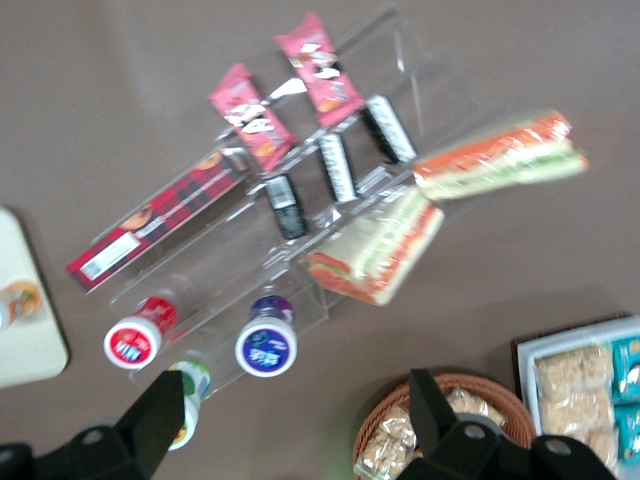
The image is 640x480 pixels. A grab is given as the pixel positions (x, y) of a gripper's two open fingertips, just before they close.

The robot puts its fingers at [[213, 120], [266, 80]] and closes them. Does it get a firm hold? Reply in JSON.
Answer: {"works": true}

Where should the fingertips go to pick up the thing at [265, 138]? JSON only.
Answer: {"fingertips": [[216, 118], [269, 95]]}

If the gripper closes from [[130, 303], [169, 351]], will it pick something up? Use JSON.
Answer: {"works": true}

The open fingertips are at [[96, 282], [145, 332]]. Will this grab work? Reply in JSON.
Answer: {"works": false, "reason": "finger_hits_object"}

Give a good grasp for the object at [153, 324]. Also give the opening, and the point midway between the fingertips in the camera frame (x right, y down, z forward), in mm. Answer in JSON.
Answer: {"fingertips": [[114, 313], [168, 355]], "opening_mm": 78, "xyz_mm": [-210, 109, 442]}

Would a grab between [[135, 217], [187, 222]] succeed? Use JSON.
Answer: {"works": false, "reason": "too_narrow"}

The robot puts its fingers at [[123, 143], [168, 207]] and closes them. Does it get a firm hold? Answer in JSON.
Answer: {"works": false, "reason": "finger_hits_object"}

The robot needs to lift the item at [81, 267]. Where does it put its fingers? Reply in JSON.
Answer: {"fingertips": [[144, 199], [178, 240]]}

